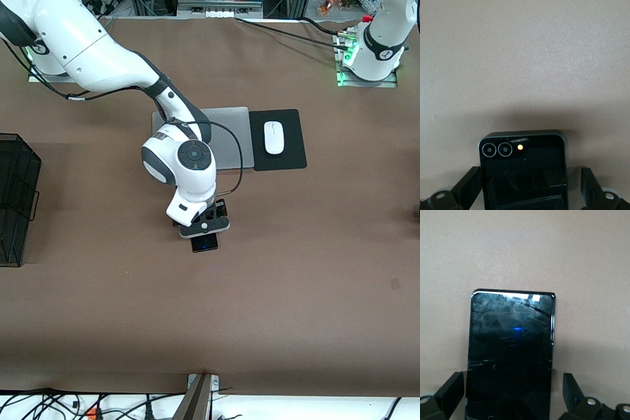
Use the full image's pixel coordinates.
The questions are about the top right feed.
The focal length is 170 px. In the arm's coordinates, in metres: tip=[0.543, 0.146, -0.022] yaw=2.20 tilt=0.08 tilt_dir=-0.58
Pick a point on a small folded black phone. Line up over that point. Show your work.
Small folded black phone: pixel (524, 171)
Spot straight below the gripper: (531, 170)
Error right in the picture ≈ -0.003 m
Error up in the picture ≈ 0.012 m
Picture right, in the arm's axes = (cos(yaw), sin(yaw)) = (cos(2.20), sin(2.20)) = (-0.589, 0.808)
Picture up, in the arm's axes = (-sin(yaw), cos(yaw)) = (-0.808, -0.589)
Move = error right × picture right + error up × picture up = -0.003 × (-0.589, 0.808) + 0.012 × (-0.808, -0.589) = (-0.008, -0.009) m
New position = tip + move = (0.543, 0.146) + (-0.008, -0.009) = (0.535, 0.137) m
Length of the move = √((-0.008)² + (-0.009)²) = 0.012 m
Lined up before the move (within 0.02 m)? 0.012 < 0.02, so yes
